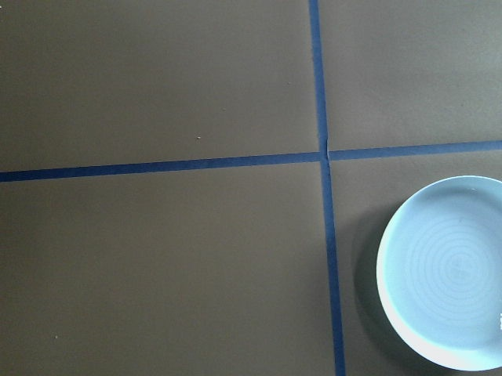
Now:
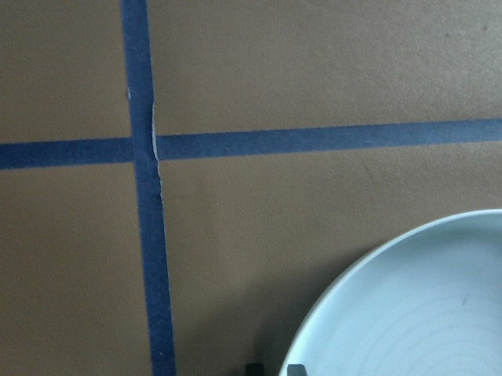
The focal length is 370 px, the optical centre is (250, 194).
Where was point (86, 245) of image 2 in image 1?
[300, 194]
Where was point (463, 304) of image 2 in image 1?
[466, 222]
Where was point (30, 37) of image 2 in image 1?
[281, 114]
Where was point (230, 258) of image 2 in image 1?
[359, 201]
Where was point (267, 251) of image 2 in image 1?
[375, 198]
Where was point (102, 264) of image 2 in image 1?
[306, 202]
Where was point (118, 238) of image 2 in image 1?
[313, 191]
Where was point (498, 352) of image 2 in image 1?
[486, 246]
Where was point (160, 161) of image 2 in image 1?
[330, 161]
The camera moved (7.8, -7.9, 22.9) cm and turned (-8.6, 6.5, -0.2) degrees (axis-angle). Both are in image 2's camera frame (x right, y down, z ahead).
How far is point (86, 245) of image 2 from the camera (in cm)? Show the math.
Same point in image 1: (300, 194)
Lens distortion: small
Without the rotation = (300, 194) rotated by (8.6, -6.5, 0.2) degrees = (258, 138)
Shift in x = 258 − 86 = 172 px
Pixels from centre = 258 − 250 = 8 px
Depth = (focal length × move right − pixels from centre × move ahead) / shift = (370 × 7.8 − 8 × 22.9) / 172 = (2886 − 183.2) / 172 = 2702.8 / 172 = 15.7 cm
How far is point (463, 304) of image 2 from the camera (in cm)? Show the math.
Same point in image 1: (466, 222)
Lens distortion: small
Without the rotation = (466, 222) rotated by (8.6, -6.5, 0.2) degrees = (413, 167)
Shift in y = 167 − 304 = -137 px
Pixels from centre = 167 − 194 = -27 px
Depth = (focal length × move down − pixels from centre × move ahead) / shift = (370 × (-7.9) − (-27) × 22.9) / (-137) = (-2923 − (-618.3)) / (-137) = -2304.7 / (-137) = 16.8 cm
